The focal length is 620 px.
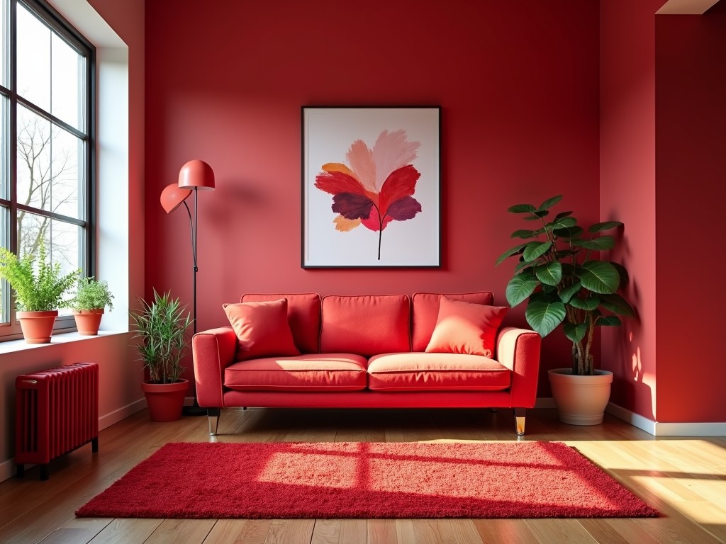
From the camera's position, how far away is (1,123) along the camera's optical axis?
338cm

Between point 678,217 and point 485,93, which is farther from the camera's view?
point 485,93

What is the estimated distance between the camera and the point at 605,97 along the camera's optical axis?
4645mm

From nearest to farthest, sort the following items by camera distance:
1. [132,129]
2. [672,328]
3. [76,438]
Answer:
[76,438] < [672,328] < [132,129]

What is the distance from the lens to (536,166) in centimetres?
472

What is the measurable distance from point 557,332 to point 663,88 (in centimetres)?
186

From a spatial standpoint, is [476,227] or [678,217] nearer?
[678,217]

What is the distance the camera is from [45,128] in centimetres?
384

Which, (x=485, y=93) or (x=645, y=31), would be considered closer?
(x=645, y=31)

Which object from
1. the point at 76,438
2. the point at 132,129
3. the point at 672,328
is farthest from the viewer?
the point at 132,129

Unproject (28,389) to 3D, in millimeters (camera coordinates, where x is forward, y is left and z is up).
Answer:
(2887, 1568, -549)

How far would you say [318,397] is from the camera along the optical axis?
12.3ft

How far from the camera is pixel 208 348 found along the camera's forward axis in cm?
370

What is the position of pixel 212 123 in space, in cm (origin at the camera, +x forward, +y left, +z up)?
(475, 116, 114)

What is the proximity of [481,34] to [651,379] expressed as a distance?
9.21 feet

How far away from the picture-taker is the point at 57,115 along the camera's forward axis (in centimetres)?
400

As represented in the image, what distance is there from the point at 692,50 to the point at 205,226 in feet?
11.6

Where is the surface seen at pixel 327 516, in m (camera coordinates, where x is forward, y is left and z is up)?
(2.38, 0.14, -0.94)

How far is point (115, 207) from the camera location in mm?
4457

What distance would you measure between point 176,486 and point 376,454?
3.39ft

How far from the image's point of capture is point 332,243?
469 cm

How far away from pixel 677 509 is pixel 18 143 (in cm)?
378

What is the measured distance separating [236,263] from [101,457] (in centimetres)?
184
